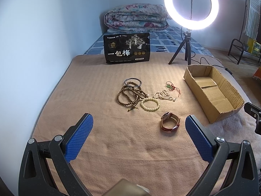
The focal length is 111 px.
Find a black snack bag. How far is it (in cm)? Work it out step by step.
Location: (126, 49)
Edge pixels: (103, 49), (150, 46)
Size in pixels = sqrt((150 - 103)^2 + (49 - 46)^2) = 47 px
Actual size: about 23.8 cm
Distance = focal length * actual size / size in pixels = 111 * 23.8 / 47 = 56.2 cm
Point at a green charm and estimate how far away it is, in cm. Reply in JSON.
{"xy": [171, 85], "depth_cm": 43.9}
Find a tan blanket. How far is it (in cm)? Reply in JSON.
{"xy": [119, 149], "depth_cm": 25.1}
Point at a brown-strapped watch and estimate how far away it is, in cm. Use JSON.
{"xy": [170, 122], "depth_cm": 31.3}
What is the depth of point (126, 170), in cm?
20.8
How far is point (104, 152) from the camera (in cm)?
24.2
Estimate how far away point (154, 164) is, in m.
0.22
